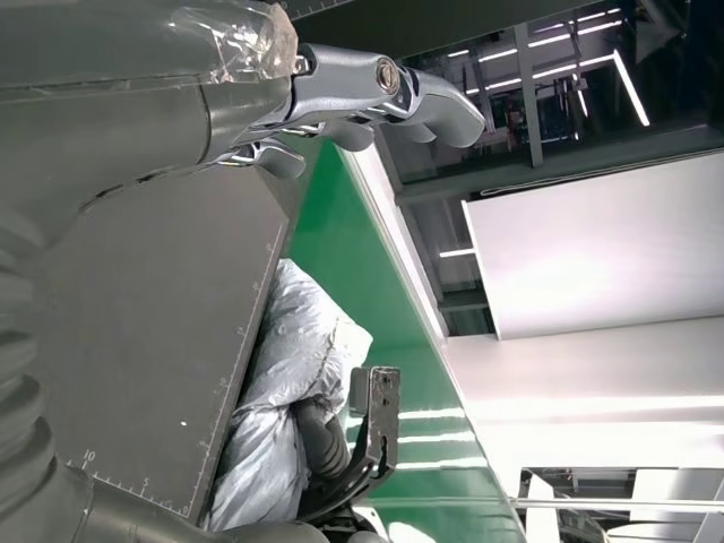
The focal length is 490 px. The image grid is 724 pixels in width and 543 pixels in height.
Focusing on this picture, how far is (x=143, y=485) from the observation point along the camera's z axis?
10.59 inches

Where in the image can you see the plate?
(173,339)

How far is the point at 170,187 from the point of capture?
0.324 m

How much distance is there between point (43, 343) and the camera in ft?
0.745

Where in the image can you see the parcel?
(293, 373)

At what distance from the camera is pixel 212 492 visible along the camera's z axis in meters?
0.321
